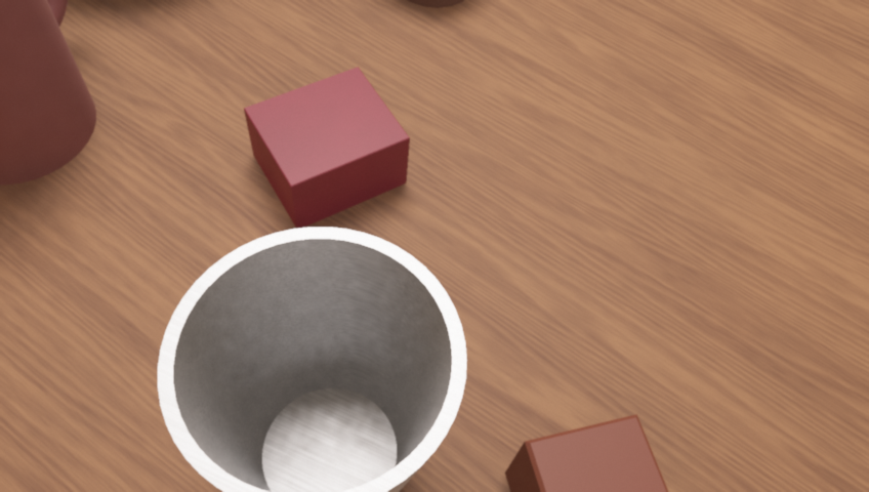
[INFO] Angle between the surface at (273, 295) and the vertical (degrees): 7
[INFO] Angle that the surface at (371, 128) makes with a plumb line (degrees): 90
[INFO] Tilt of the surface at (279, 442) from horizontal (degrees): 0
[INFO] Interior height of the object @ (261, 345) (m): 0.087
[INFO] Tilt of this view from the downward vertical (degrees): 32
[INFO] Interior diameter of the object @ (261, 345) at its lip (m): 0.069
